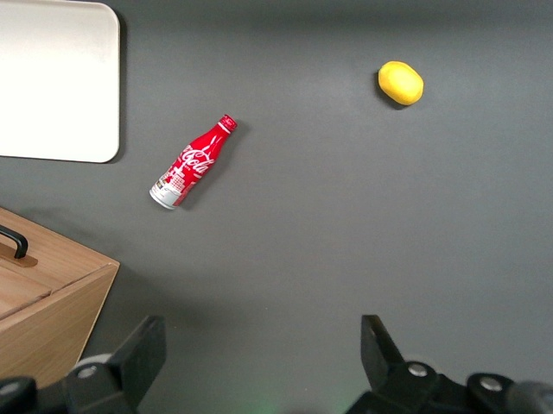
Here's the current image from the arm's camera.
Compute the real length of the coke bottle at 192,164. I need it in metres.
Maybe 0.189 metres.
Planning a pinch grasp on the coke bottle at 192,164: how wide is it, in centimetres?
The coke bottle at 192,164: about 5.0 centimetres.
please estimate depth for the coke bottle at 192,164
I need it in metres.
It's roughly 0.540 metres from the lens.
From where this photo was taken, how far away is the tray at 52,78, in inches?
Looks like 22.8 inches.
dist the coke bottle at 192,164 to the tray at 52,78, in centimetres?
30.6 centimetres
